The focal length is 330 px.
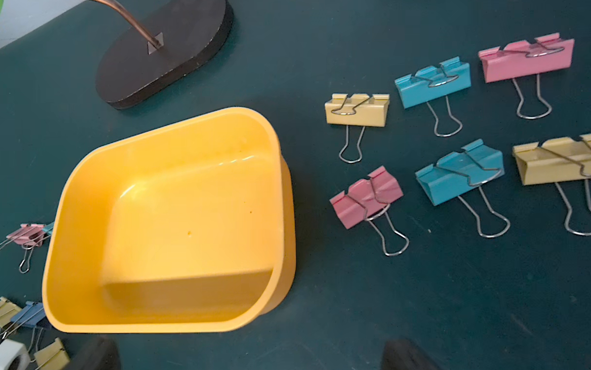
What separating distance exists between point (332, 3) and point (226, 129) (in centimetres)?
19.1

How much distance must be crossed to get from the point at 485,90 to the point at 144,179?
34.1 centimetres

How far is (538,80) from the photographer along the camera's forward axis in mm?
285

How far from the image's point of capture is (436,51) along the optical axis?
0.319m

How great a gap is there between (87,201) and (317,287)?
0.259 meters

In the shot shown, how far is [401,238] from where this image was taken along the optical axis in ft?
0.903

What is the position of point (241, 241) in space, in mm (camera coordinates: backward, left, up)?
(-308, 53, -49)

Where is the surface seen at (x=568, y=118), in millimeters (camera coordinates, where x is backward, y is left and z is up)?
(-273, -192, 46)

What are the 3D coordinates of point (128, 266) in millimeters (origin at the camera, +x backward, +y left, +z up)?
(-337, 183, -84)

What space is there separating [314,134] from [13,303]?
421mm

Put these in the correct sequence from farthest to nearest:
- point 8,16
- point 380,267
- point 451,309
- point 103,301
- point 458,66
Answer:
1. point 8,16
2. point 103,301
3. point 458,66
4. point 380,267
5. point 451,309

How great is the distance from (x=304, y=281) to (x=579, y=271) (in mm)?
175

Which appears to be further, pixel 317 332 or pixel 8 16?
pixel 8 16

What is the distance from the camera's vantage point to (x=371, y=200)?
0.274 meters

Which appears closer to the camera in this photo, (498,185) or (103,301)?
(498,185)

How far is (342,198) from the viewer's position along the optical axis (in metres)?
0.291

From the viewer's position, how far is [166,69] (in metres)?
0.399

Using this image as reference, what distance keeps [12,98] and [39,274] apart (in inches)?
14.96

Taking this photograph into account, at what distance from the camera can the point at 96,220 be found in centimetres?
33.7

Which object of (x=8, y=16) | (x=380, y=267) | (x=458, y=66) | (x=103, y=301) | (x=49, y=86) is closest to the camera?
(x=380, y=267)

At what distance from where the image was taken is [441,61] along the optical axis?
314 millimetres

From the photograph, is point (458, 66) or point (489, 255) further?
point (458, 66)

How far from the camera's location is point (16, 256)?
0.399m
